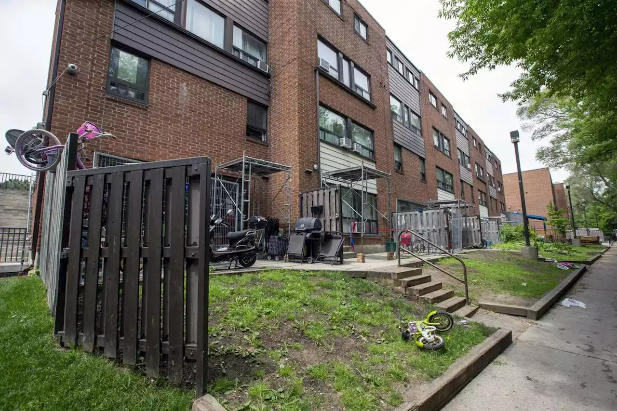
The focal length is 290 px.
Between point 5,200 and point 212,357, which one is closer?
point 212,357

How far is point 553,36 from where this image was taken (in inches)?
211

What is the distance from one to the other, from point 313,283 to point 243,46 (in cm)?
969

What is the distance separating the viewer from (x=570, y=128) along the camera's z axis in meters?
19.5

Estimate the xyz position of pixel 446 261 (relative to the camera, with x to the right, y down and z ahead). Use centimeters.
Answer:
(449, 183, 952)

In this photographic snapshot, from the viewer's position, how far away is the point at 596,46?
5.36 meters

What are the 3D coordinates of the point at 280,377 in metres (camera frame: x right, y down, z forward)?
(-0.26, 1.56, 2.64)

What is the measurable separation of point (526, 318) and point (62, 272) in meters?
7.31

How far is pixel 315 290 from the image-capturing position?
4.90m

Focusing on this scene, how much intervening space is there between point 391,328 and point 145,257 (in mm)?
3221

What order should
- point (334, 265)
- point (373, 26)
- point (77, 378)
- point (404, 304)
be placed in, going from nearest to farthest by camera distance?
point (77, 378), point (404, 304), point (334, 265), point (373, 26)

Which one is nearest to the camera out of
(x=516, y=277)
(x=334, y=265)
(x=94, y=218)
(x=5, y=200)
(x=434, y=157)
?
(x=94, y=218)

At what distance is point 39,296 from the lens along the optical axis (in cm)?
409

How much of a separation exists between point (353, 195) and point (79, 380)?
11.3 m

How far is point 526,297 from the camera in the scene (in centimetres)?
670

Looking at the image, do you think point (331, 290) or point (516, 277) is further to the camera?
point (516, 277)

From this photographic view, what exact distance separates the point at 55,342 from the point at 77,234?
1017 mm

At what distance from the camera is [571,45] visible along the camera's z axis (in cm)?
536

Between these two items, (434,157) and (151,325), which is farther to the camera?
(434,157)

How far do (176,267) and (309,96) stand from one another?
9862 mm

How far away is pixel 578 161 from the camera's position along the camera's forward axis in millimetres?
14000

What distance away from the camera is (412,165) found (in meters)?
17.5

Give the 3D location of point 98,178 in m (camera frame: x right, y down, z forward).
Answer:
(-2.03, -0.26, 2.81)
